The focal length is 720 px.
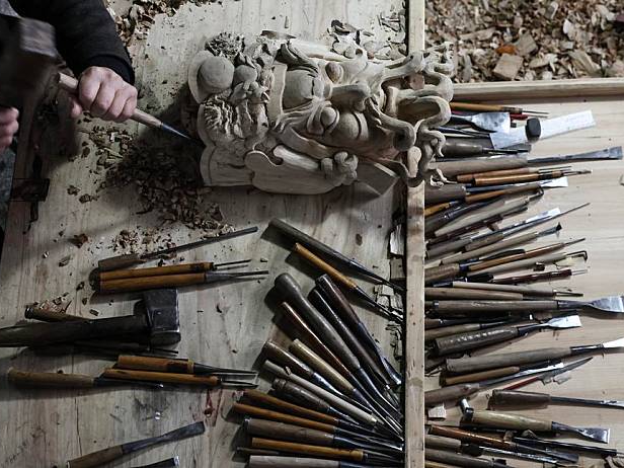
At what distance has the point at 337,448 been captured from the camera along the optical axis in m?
2.13

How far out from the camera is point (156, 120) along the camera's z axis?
89.6 inches

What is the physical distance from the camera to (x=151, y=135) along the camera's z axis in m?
2.44

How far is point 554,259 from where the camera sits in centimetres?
257

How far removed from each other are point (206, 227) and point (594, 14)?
2.22m

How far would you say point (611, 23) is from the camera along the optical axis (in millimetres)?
3408

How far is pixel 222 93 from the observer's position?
222 centimetres

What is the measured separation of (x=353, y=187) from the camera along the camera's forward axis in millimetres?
2426

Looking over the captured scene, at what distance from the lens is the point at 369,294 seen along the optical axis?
2.31 meters

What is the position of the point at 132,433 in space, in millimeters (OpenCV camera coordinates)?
(-531, 588, 2130)

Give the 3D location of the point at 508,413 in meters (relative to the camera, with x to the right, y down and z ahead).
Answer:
(0.64, 0.59, 2.35)

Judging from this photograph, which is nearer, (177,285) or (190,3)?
(177,285)

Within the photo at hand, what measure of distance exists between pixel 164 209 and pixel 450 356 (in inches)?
42.0

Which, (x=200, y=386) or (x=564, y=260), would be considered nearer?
(x=200, y=386)

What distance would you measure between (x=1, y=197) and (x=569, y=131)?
97.3 inches

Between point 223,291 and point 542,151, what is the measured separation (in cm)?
134

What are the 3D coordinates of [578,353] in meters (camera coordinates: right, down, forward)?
(0.90, 0.40, 2.43)

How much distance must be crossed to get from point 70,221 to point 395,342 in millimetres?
1119

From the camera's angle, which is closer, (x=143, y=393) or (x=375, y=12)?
(x=143, y=393)

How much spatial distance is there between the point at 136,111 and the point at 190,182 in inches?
11.9

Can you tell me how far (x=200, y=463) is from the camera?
2109 millimetres
